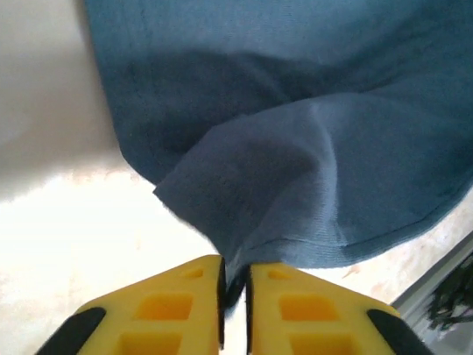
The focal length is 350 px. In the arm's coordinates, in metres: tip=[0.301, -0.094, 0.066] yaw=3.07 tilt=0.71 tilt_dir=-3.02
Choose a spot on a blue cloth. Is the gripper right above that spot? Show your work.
Blue cloth: pixel (309, 91)
Where the gripper would land: (203, 247)
Offset right in the picture: about 0.081 m
Offset up in the picture: about 0.036 m
Picture right, in the arm's axes = (cos(yaw), sin(yaw)) = (cos(3.07), sin(3.07)) = (-0.997, 0.072)
Picture up, in the arm's axes = (-sin(yaw), cos(yaw)) = (-0.072, -0.997)
Move = offset right * picture right + offset up * picture up = 0.081 * (-0.997, 0.072) + 0.036 * (-0.072, -0.997) = (-0.083, -0.030) m
Target = tip + move = (0.301, -0.094) + (-0.083, -0.030) = (0.218, -0.124) m
Distance to move = sqrt((-0.083)^2 + (-0.030)^2) = 0.088 m
Lined up (within 0.02 m)? 0.088 >= 0.02, so no
